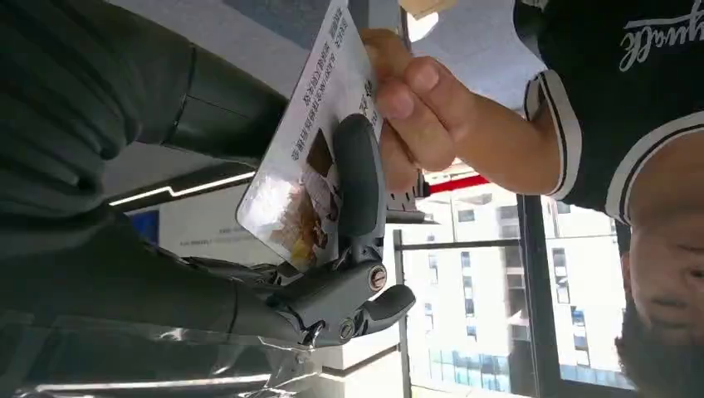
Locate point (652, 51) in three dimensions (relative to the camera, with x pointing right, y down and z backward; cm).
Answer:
(42.9, -21.5, -50.8)

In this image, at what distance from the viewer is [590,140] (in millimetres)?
527

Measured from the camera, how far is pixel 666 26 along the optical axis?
0.503 meters

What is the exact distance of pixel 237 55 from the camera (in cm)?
213.3

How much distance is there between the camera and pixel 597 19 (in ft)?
1.825

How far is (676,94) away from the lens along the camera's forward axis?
497mm

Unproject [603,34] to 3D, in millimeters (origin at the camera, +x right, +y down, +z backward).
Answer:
(385, -257, -545)

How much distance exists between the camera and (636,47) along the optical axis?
20.34 inches

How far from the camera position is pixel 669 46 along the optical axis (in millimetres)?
503

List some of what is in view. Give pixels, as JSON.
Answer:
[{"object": "printed white card", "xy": [300, 157]}]

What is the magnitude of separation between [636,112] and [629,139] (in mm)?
40

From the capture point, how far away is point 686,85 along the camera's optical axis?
0.495 m

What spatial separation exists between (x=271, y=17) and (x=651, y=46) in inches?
67.28
